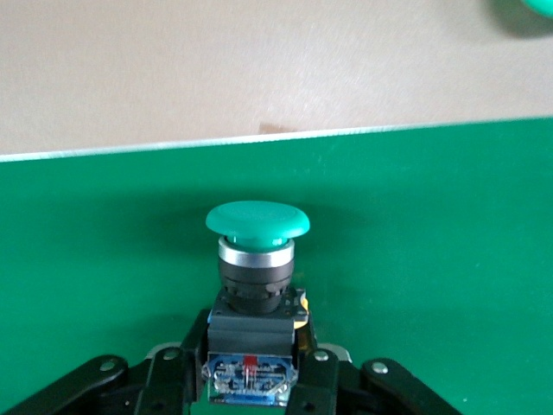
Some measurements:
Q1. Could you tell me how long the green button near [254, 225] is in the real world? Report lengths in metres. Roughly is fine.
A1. 0.04 m or so.

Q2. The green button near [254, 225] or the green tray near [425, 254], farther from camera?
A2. The farther one is the green tray.

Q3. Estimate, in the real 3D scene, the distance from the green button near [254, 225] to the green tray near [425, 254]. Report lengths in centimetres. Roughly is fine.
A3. They're about 8 cm apart.

